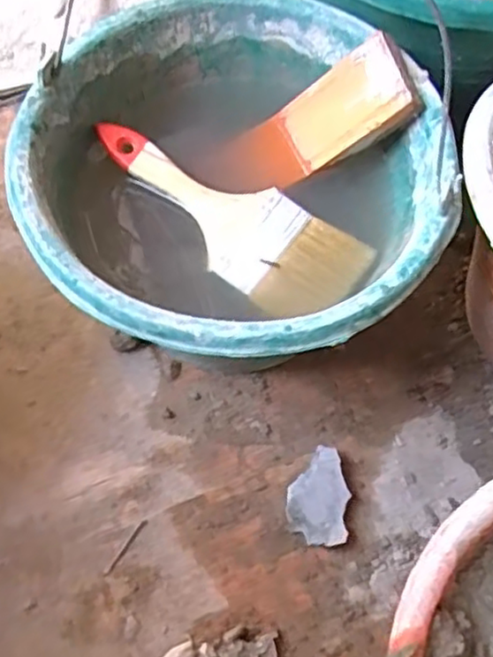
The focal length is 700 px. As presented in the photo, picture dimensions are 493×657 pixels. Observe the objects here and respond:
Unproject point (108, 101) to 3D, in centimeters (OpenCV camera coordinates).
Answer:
(-9.5, -15.6, 47.8)

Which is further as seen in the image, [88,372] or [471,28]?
[88,372]

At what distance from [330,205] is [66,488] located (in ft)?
0.888

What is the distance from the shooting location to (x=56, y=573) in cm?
47.8

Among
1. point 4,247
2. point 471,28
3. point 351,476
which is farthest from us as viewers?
point 4,247

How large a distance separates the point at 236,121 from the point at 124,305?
0.236 meters

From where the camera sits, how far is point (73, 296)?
37.5 cm

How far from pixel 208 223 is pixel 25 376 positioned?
0.630 feet

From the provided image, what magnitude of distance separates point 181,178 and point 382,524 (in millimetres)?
276

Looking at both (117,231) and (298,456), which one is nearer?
(117,231)

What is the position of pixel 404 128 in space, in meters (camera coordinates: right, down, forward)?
(0.106, -0.135, 0.461)

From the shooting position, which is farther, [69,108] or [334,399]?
[334,399]

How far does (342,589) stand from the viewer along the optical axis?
0.472m

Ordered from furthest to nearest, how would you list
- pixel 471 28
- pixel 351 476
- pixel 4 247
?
pixel 4 247, pixel 351 476, pixel 471 28

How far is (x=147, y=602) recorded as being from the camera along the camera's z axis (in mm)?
471

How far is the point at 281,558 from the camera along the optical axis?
48.4cm

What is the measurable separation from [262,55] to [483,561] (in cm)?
36.7

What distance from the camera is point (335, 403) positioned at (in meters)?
0.534

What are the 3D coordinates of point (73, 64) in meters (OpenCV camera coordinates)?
(-0.108, -0.166, 0.437)

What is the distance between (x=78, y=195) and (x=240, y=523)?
24.8 cm

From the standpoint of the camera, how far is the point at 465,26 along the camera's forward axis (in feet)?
1.377

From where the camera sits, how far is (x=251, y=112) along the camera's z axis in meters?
0.538

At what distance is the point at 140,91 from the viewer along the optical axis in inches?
19.41
